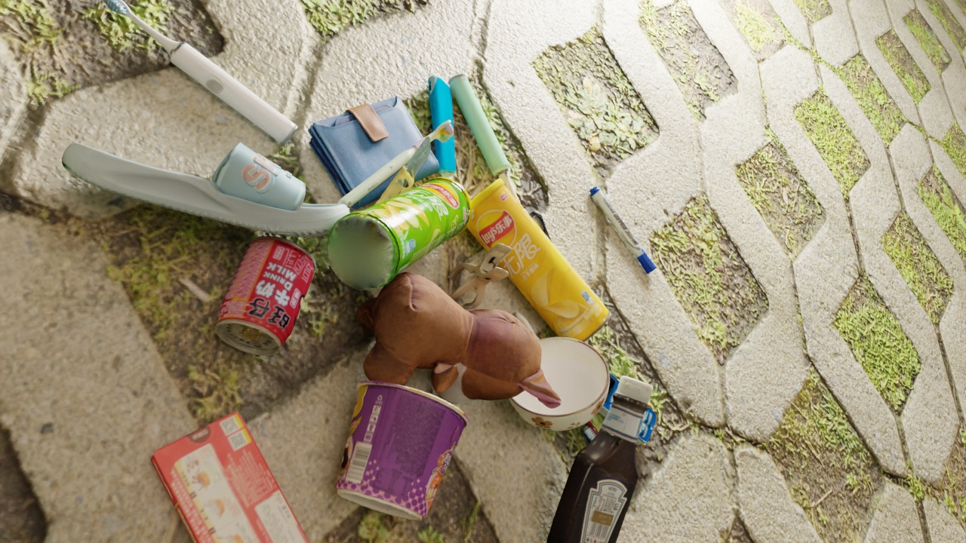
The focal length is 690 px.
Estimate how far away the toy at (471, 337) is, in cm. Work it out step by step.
Opposite edges: (357, 319), (541, 354)
Physical size across the view ≈ 18.8 cm
Size in the image = √((541 - 357)² + (354 - 319)²) = 187 px
Depth = focal length × physical size / size in the image = 690 × 18.8 / 187 = 69.4 cm
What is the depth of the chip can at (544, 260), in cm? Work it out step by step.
Opposite edges: (476, 195), (591, 335)
Physical size across the view ≈ 21.8 cm
Size in the image = √((591 - 476)² + (335 - 195)²) = 181 px
Depth = focal length × physical size / size in the image = 690 × 21.8 / 181 = 83.1 cm
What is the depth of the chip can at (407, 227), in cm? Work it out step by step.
Opposite edges: (334, 272), (460, 184)
Physical size across the view ≈ 15.5 cm
Size in the image = √((460 - 334)² + (272 - 184)²) = 154 px
Depth = focal length × physical size / size in the image = 690 × 15.5 / 154 = 69.4 cm
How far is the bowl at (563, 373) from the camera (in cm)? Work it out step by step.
Opposite edges: (584, 342), (541, 428)
Physical size across the view ≈ 10.6 cm
Size in the image = √((584 - 541)² + (428 - 342)²) = 96 px
Depth = focal length × physical size / size in the image = 690 × 10.6 / 96 = 76.2 cm
